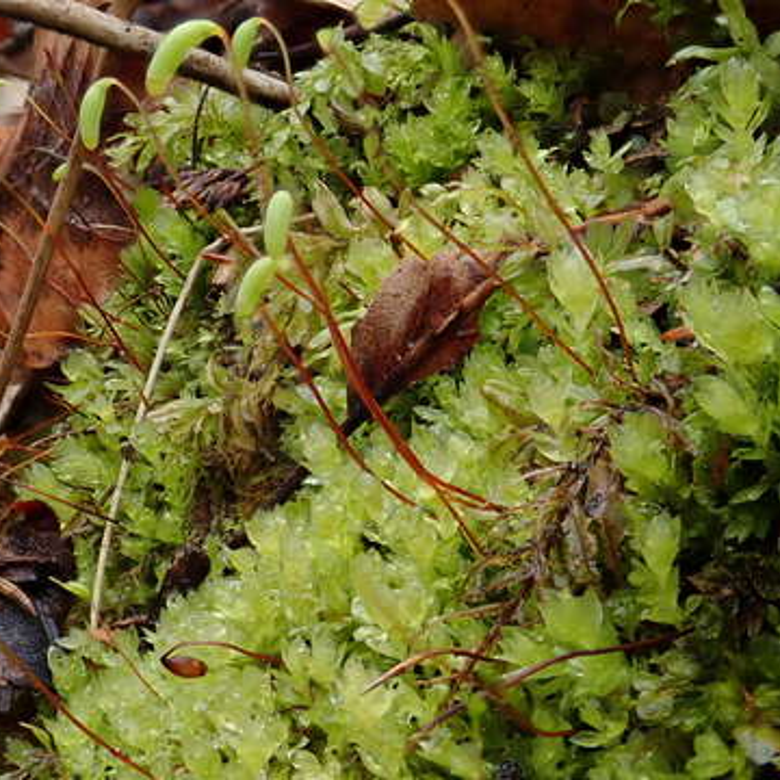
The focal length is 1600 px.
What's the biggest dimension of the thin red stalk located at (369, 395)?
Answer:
2.5cm
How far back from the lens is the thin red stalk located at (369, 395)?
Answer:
11.6cm
